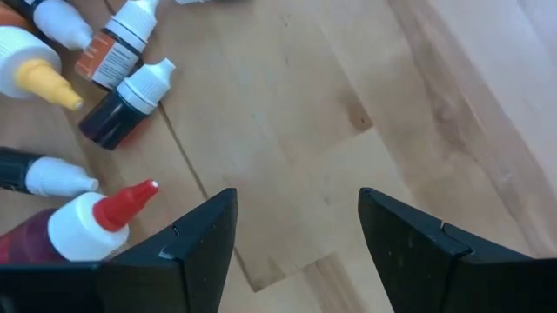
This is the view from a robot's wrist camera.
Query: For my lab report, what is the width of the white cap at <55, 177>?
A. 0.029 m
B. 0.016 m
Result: B. 0.016 m
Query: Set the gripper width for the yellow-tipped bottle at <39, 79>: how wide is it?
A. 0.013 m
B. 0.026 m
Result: A. 0.013 m
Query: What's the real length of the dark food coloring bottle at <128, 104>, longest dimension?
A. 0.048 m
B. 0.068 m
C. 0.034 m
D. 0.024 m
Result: A. 0.048 m
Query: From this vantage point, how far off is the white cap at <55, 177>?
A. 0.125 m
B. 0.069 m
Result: A. 0.125 m
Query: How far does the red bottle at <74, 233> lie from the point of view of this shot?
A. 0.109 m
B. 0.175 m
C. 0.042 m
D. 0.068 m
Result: A. 0.109 m
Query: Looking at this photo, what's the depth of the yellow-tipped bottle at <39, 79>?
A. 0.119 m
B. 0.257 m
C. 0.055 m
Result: A. 0.119 m
